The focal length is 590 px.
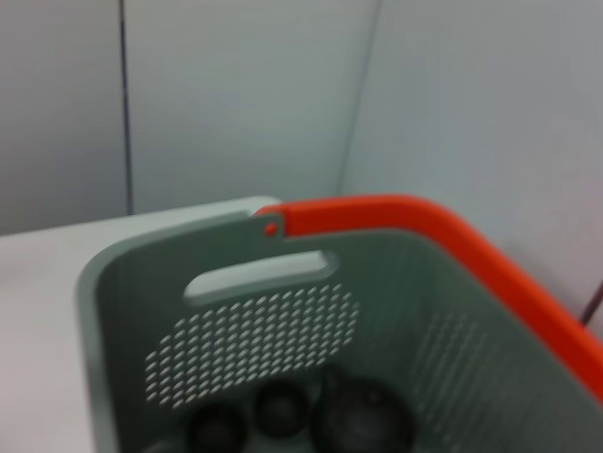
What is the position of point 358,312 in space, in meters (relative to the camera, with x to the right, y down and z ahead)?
(0.047, 0.071, 0.481)

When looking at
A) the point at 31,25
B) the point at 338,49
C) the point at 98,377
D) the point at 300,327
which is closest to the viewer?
the point at 98,377

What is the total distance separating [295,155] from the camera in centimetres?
78.3

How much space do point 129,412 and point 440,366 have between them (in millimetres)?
240

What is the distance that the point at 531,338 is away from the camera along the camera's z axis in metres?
0.387

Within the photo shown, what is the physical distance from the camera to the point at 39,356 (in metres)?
0.504

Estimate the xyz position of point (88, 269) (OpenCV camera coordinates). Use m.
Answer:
(-0.116, 0.024, 0.325)

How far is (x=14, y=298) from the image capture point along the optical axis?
552 mm

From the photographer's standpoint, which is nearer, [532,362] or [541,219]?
[532,362]

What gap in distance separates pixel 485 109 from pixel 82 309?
432 millimetres

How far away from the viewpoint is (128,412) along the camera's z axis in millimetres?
412

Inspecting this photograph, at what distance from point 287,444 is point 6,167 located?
446 mm

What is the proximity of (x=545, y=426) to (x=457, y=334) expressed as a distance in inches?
3.41

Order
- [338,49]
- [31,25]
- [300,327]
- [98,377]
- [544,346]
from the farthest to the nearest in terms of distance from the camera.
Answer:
[338,49], [31,25], [300,327], [544,346], [98,377]

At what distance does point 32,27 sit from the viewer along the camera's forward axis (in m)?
0.592

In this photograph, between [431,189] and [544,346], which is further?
[431,189]

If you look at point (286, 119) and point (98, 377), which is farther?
point (286, 119)

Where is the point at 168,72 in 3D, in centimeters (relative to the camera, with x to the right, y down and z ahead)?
(-14.8, -17.2, 66.2)

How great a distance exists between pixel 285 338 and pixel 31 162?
0.394 metres

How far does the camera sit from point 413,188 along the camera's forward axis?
2.309 feet

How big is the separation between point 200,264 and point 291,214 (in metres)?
0.069

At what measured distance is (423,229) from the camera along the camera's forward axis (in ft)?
1.456

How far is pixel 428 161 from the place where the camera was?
2.191 feet
